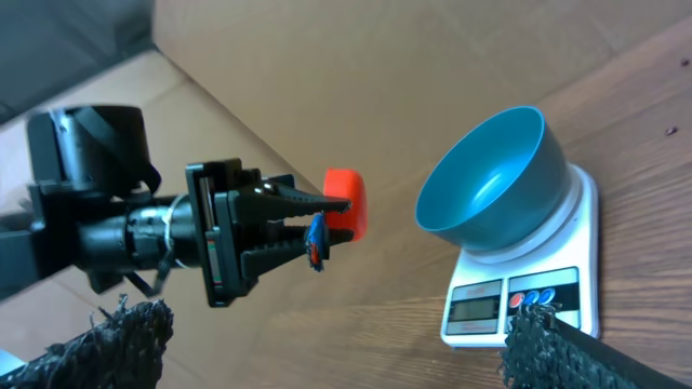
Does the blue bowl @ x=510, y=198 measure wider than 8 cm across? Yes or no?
Yes
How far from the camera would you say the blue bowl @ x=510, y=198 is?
Around 30.0 cm
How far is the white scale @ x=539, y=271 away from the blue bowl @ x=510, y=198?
Around 7.9 cm
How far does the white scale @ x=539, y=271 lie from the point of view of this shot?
Around 31.9 cm
